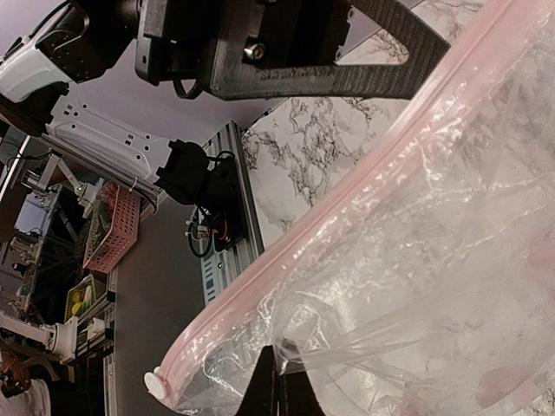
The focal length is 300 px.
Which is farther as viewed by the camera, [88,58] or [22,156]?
[22,156]

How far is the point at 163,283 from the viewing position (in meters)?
0.578

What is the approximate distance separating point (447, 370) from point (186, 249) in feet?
1.612

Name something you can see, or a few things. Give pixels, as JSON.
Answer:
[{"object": "bag", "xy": [434, 261]}, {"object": "zipper", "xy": [347, 190]}]

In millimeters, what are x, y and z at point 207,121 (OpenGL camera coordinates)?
(-147, 198, -677)

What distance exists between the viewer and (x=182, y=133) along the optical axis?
2.273 ft

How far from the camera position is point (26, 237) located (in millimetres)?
2430

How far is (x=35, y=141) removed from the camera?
24.97 inches

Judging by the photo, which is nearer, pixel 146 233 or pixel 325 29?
pixel 325 29

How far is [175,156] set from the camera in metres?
0.431

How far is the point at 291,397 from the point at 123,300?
0.746 metres

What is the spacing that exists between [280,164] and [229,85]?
40.0 centimetres

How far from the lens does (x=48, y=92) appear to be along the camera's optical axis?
12.60 inches

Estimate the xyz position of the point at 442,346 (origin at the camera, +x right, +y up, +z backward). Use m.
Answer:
(0.166, -0.135, -0.234)

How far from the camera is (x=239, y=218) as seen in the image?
497 mm

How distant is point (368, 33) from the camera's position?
19.31 inches

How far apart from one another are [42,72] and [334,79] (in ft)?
0.955

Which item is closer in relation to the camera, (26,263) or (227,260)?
(227,260)
